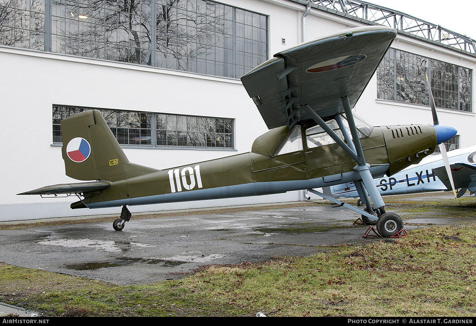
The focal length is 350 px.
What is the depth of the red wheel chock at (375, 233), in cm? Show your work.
Edge pixels: (362, 236), (381, 236)
True size ≈ 40.2 cm
Size in the image = 381 - 362 = 19 px
Depth = focal length · true size / size in the image = 350 · 40.2 / 19 = 740.5 cm
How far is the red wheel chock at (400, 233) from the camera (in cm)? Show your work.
Edge pixels: (390, 237), (404, 228)
True size ≈ 34.5 cm
Size in the image = √((404 - 390)² + (237 - 228)²) = 17 px
Depth = focal length · true size / size in the image = 350 · 34.5 / 17 = 710.3 cm
